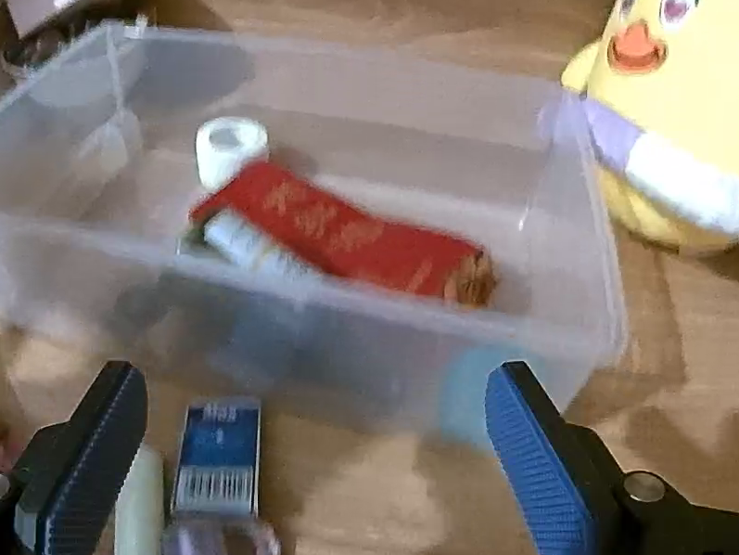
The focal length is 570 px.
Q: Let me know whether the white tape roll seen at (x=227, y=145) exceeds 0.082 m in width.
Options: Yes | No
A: No
